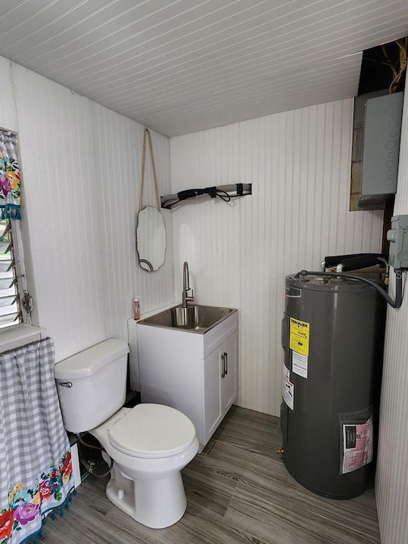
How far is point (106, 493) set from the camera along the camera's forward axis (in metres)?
1.58

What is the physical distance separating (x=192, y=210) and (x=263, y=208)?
62cm

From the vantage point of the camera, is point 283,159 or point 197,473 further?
point 283,159

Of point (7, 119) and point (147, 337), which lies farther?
point (147, 337)

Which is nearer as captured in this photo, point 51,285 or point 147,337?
point 51,285

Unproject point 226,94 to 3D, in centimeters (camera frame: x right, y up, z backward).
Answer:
(14, 112, -172)

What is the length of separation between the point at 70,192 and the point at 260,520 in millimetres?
2087

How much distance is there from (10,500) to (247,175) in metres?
2.36

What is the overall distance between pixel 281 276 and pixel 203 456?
1380mm

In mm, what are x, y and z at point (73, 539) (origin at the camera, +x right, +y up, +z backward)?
(-643, -1323, -1337)

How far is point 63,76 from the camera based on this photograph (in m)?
1.49

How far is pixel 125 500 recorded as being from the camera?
152cm

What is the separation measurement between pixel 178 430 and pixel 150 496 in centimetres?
34

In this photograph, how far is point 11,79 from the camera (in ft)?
4.43

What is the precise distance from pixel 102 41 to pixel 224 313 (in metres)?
1.86

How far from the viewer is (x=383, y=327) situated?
1.48m

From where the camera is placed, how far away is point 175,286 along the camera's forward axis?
8.32 ft

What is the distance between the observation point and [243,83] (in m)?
1.61

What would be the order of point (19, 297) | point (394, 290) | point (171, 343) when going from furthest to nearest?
1. point (171, 343)
2. point (19, 297)
3. point (394, 290)

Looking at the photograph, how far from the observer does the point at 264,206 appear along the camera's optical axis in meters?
2.11

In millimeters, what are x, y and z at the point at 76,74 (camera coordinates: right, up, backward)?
(-687, 1061, -1476)

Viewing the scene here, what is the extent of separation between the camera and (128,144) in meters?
2.01

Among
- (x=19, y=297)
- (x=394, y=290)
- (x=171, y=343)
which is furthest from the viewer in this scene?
(x=171, y=343)
